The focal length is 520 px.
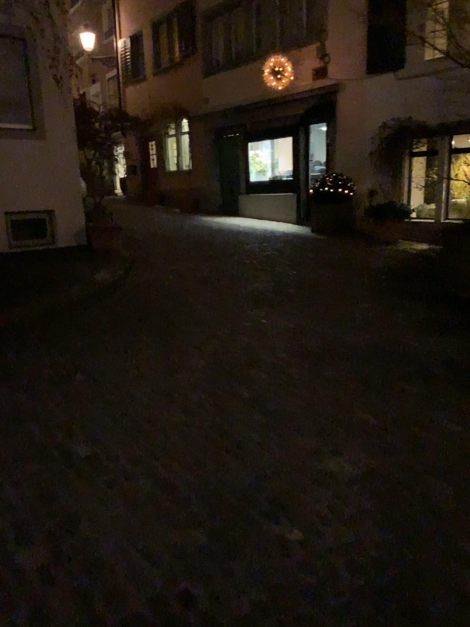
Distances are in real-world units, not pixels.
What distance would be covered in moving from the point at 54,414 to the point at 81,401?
0.19 meters

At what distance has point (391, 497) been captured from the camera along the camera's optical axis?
7.25 feet

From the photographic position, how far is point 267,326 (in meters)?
4.62

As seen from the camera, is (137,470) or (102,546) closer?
(102,546)

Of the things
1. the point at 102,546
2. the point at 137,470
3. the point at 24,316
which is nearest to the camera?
the point at 102,546

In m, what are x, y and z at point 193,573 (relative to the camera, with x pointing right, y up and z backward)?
(-0.14, -0.91, -1.78)

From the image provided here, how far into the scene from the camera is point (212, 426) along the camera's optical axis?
9.27 feet

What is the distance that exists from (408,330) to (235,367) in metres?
1.74

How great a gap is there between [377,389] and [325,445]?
84 centimetres

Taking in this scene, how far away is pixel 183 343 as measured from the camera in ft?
13.8

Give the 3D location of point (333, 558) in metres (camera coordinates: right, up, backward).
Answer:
(0.35, -0.89, -1.85)

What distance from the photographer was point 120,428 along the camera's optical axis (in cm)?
281

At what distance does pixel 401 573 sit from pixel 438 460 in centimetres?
85

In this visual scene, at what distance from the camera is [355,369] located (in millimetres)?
3631

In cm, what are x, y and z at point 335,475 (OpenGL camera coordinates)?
(46, -77, -237)

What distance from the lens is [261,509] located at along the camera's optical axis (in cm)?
211

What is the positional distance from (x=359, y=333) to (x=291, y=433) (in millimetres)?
1904

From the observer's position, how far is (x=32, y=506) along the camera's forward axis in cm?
215

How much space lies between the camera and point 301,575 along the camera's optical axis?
5.81ft

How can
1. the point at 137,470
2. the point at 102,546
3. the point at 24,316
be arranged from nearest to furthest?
the point at 102,546
the point at 137,470
the point at 24,316

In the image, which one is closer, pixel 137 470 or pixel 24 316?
pixel 137 470

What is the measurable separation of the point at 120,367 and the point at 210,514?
1790 millimetres
